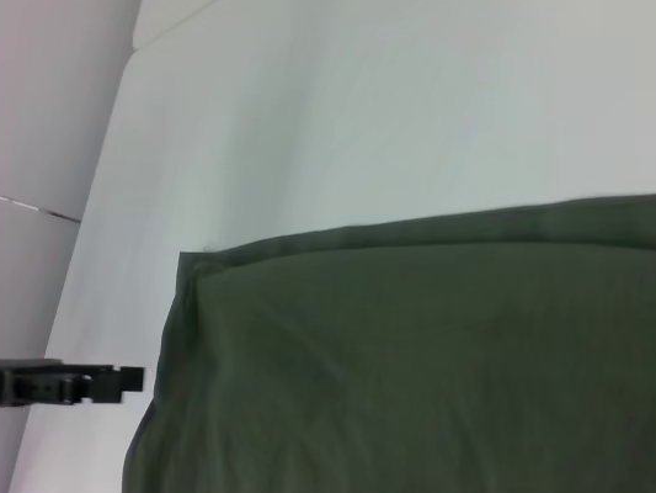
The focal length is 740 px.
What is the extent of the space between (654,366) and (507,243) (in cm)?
8.5

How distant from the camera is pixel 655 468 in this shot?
245 millimetres

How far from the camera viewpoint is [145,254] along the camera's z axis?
26.76 inches

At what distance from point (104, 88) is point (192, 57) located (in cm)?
25.8

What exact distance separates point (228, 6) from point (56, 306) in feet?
1.433

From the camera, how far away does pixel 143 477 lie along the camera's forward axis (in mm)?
503

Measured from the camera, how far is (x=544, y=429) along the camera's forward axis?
0.917 ft

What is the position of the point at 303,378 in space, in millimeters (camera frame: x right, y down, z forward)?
(-14, 74, 417)

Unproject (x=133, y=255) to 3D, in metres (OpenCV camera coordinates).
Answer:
(-0.184, 0.009, 0.705)

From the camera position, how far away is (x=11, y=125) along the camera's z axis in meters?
0.875

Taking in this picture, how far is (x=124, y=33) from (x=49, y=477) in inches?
20.97

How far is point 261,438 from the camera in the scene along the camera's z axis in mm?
434

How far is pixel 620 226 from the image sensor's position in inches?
10.96

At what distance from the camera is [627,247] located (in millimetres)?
274

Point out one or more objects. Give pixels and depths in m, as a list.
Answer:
- shirt [443,390]: 0.329 m

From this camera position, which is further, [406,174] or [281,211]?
[281,211]

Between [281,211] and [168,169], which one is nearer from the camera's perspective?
[281,211]

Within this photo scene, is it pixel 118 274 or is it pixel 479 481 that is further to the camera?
pixel 118 274
